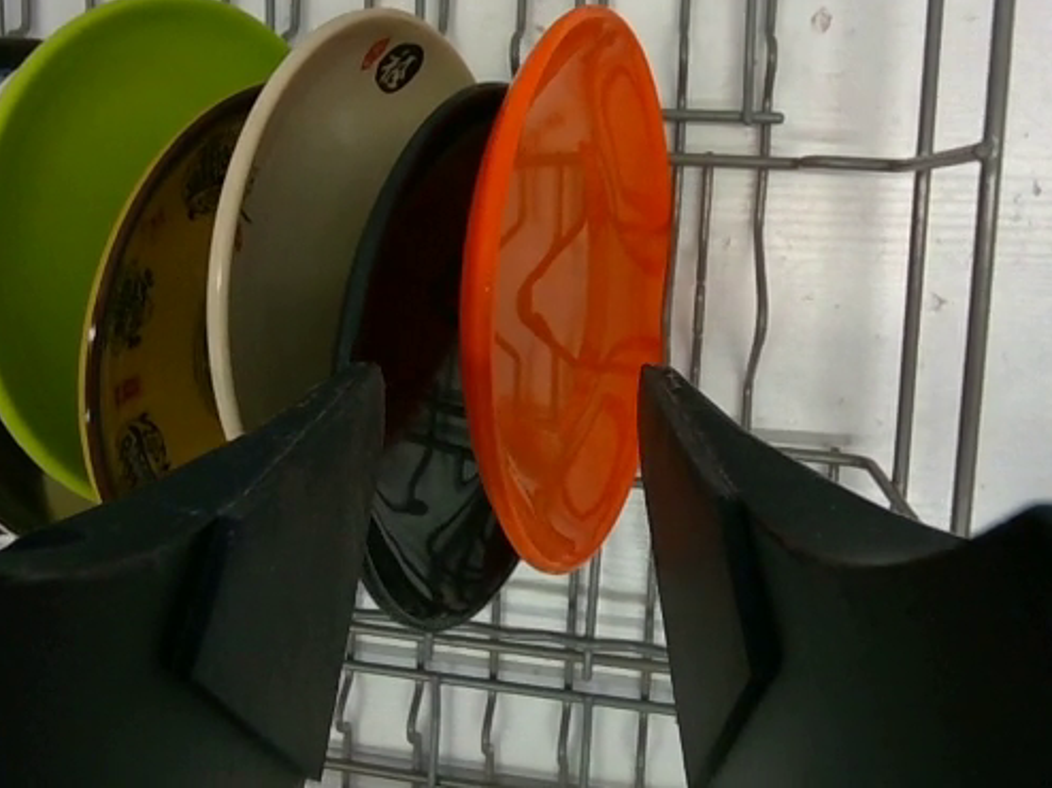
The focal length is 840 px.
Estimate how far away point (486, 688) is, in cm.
31.5
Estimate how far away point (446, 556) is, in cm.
21.3
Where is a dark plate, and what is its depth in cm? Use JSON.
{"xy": [437, 559], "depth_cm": 21.0}
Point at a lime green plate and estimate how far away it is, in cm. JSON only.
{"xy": [101, 96], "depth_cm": 21.0}
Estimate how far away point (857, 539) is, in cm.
7.0
